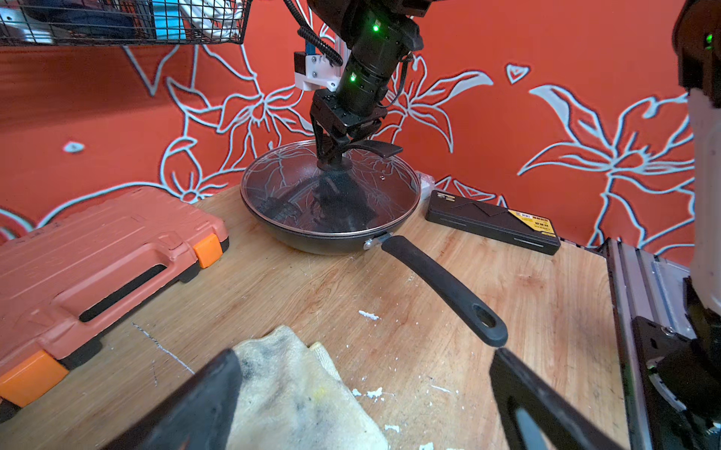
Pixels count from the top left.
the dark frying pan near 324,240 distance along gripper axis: 8.9 inches
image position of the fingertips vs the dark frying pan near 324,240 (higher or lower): lower
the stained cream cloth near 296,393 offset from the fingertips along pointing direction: 3.1 inches
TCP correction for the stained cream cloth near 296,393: 2.5 inches to the left, 6.2 inches down
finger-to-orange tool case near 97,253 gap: 15.8 inches
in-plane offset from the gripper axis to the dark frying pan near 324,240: 2.1 inches to the left, 3.5 inches down
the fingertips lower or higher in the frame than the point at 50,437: higher
